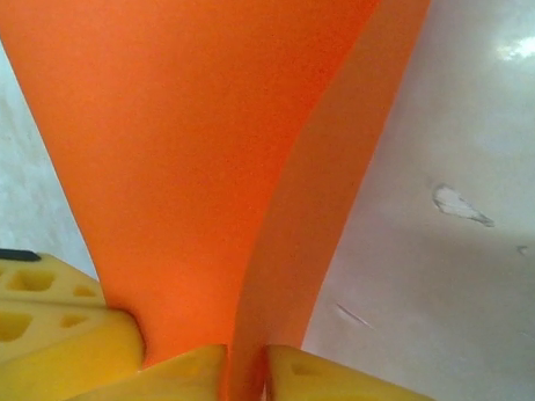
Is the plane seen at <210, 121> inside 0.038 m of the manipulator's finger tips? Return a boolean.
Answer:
false
